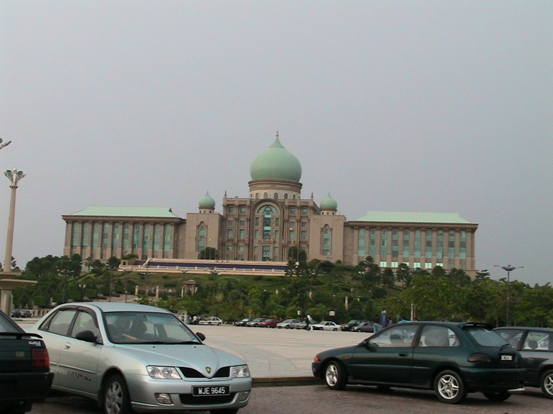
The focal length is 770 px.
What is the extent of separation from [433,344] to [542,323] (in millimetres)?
49910

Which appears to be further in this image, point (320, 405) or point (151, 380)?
point (320, 405)

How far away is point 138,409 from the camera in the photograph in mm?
10281

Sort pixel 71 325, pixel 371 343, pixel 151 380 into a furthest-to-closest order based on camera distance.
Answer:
pixel 371 343 → pixel 71 325 → pixel 151 380

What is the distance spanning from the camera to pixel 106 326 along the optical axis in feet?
37.9

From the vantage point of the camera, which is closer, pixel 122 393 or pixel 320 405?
pixel 122 393

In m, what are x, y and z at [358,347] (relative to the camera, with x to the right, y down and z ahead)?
(1.65, 2.82, 15.38)

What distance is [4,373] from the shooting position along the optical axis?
353 inches

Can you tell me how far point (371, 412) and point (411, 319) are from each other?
160ft

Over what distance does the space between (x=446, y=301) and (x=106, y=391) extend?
166ft

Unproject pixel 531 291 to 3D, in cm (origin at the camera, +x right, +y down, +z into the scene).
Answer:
(2039, 681, 6159)

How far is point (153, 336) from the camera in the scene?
464 inches

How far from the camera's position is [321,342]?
3416 cm

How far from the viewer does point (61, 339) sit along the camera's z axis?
12062mm

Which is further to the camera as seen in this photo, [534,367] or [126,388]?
[534,367]

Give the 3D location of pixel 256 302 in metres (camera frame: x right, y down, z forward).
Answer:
(-2.02, 9.76, 78.75)

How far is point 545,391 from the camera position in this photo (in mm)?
15641

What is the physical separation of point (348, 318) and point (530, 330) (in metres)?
60.9

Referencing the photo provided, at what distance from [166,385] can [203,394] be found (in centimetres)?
54

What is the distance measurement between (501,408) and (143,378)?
6860 millimetres

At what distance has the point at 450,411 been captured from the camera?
43.0ft

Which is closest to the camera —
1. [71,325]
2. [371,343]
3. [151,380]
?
[151,380]

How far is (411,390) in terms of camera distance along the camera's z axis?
1634 cm
